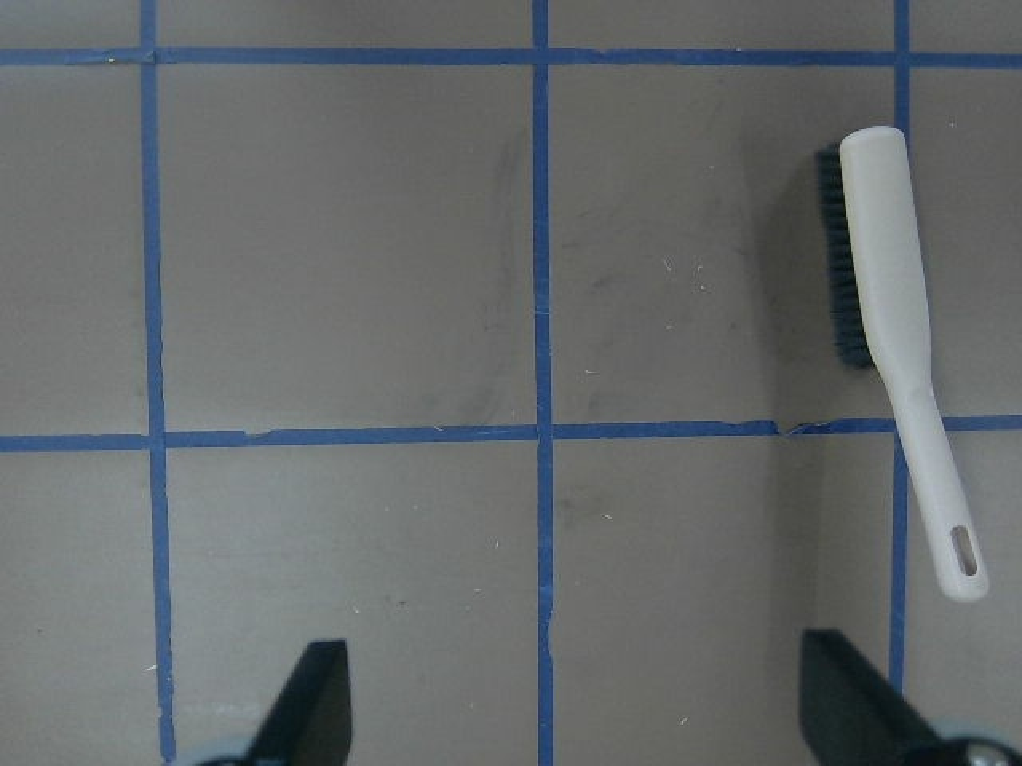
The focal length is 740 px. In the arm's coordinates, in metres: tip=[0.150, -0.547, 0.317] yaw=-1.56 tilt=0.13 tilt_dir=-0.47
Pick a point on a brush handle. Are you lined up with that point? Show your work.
Brush handle: pixel (960, 565)
Where the gripper would land: (507, 483)
Offset right in the image ≈ 0.245 m
Offset up in the image ≈ -0.042 m
Image right, in the arm's axes = (cos(yaw), sin(yaw)) = (cos(-1.56), sin(-1.56)) = (0.011, -1.000)
Image up, in the arm's axes = (-sin(yaw), cos(yaw)) = (1.000, 0.011)
Move = offset right × image right + offset up × image up = 0.245 × (0.011, -1.000) + (-0.042) × (1.000, 0.011) = (-0.039, -0.245) m
Goal = tip + move = (0.150, -0.547) + (-0.039, -0.245) = (0.111, -0.792) m
Distance to move = √((-0.039)² + (-0.245)²) = 0.248 m
Lined up (within 0.02 m)? 0.248 ≥ 0.02, so no
